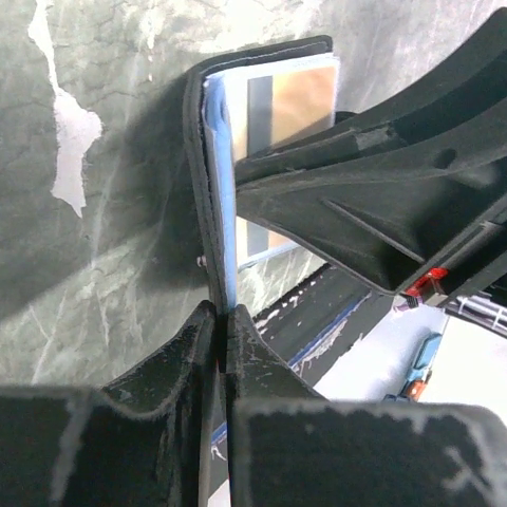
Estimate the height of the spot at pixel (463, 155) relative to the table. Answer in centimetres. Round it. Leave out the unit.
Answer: 9
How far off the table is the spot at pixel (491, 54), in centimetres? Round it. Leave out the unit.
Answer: 8
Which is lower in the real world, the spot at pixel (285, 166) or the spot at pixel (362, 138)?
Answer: spot at pixel (285, 166)
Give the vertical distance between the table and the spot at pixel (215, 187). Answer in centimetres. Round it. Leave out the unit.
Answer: 5
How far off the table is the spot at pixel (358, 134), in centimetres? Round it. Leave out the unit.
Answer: 5
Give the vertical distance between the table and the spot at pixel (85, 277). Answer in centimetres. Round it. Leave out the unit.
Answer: 0
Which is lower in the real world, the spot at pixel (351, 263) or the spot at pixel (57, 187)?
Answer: spot at pixel (57, 187)
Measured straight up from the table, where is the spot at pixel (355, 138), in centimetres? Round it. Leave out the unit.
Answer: 5
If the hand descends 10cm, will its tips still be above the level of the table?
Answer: Nope.
